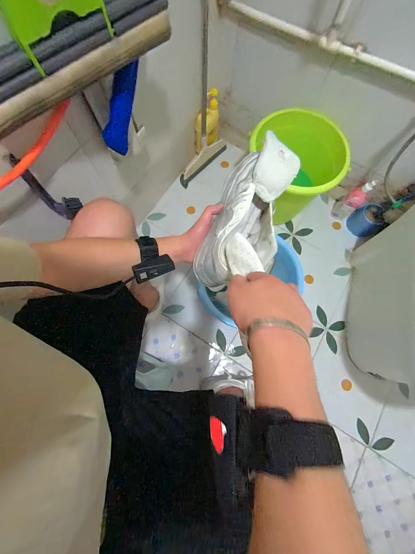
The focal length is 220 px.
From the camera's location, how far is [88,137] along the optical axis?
516 millimetres

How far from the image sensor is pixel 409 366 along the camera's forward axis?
2.353ft

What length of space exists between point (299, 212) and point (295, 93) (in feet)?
1.428

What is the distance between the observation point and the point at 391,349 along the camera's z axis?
2.531 ft

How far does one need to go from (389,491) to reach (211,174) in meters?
1.385

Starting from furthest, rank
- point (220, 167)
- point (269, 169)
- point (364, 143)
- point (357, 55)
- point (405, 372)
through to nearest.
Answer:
point (220, 167) → point (364, 143) → point (405, 372) → point (357, 55) → point (269, 169)

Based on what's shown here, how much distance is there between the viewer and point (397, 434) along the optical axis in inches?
31.33

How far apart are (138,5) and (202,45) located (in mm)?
461

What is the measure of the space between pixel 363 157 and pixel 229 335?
85.2 cm

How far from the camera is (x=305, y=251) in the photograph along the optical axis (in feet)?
3.199

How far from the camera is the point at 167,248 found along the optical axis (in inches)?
17.31

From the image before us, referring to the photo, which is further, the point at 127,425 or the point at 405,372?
the point at 405,372

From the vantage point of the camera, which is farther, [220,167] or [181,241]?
[220,167]

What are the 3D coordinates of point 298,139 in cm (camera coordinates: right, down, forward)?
(32.4, -49.2, 78.3)

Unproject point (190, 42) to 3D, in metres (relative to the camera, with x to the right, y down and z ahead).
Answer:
(-0.053, -0.741, 0.693)

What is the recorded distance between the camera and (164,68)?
2.528ft

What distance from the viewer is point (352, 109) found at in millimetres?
745

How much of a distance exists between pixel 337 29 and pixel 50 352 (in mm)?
1005

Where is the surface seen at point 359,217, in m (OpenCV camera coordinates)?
(0.667, -0.260, 0.960)

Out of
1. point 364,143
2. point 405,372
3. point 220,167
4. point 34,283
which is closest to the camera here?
point 34,283

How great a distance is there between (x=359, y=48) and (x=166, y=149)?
0.605 meters

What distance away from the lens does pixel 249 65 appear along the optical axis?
78.2 centimetres

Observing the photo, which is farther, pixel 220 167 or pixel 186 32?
pixel 220 167
